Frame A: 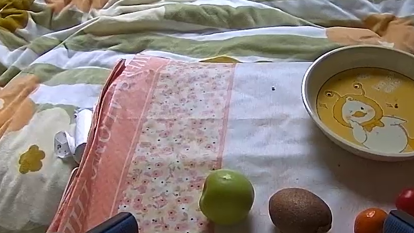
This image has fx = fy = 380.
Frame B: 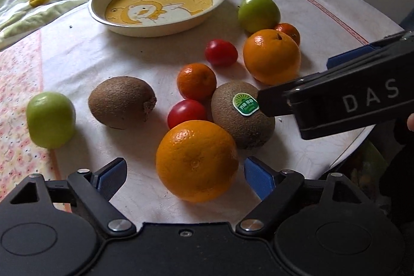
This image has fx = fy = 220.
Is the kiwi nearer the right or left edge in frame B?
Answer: left
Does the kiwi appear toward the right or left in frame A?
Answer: right
